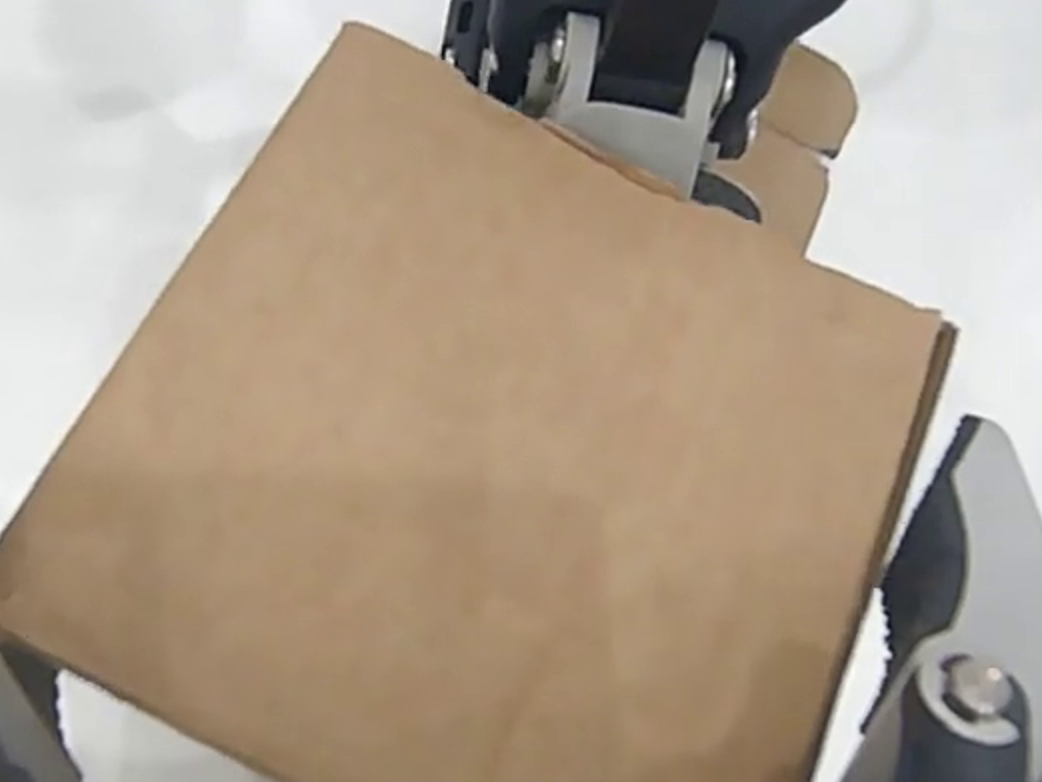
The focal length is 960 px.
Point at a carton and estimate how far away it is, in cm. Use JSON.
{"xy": [463, 689], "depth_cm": 8.9}
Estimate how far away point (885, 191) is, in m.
0.217
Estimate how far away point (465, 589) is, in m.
0.091
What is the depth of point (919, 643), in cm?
9.2
